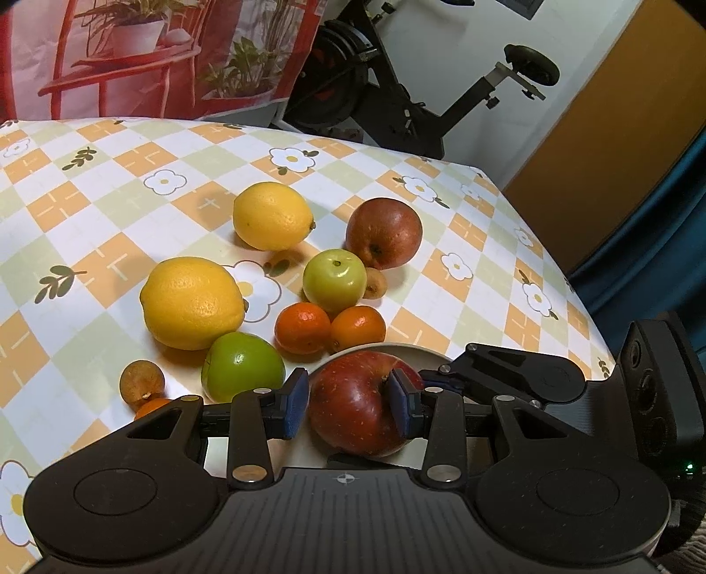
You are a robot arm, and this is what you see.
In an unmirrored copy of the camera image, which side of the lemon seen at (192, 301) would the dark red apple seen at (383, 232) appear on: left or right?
Right
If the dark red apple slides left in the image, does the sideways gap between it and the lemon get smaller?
Yes
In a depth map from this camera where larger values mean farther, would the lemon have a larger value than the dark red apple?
No
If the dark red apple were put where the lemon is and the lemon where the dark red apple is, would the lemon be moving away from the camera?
Yes
